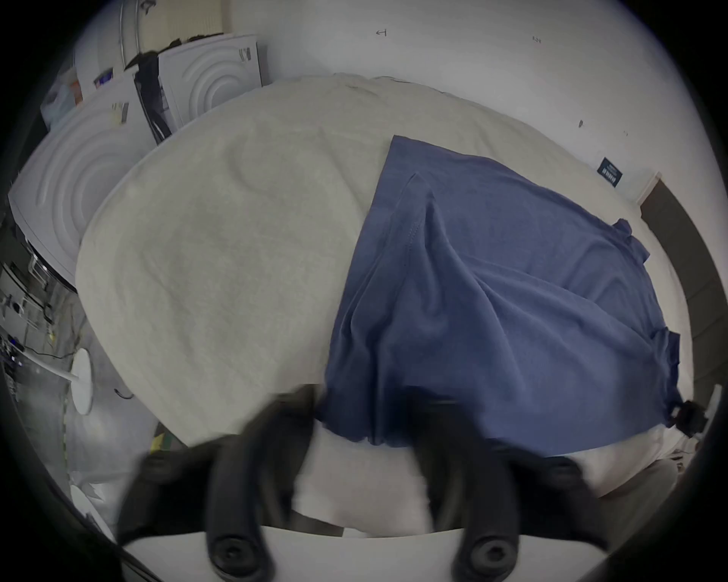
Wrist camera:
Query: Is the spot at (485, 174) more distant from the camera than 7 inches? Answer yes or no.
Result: yes
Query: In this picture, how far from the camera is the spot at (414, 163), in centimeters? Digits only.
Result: 23
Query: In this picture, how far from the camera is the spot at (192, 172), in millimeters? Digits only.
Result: 215
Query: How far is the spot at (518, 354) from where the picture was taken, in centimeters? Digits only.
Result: 16
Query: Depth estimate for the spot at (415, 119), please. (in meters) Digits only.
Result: 0.31
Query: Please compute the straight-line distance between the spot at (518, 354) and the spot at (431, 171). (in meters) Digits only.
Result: 0.22
